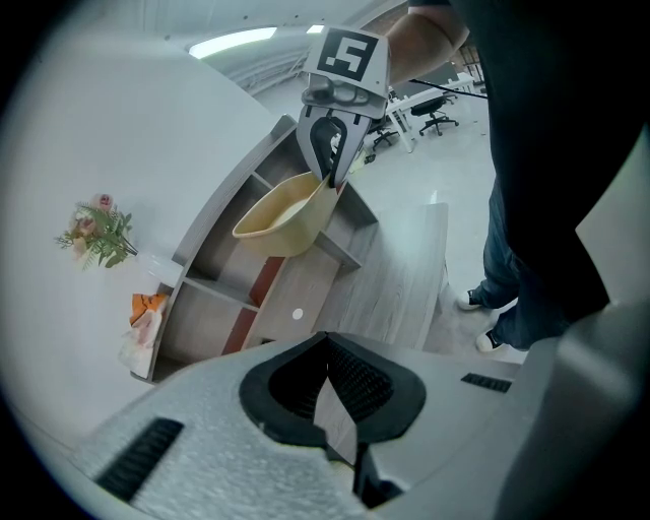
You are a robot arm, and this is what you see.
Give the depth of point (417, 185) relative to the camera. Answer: 1.580 metres.
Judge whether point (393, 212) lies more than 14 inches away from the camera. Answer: Yep.
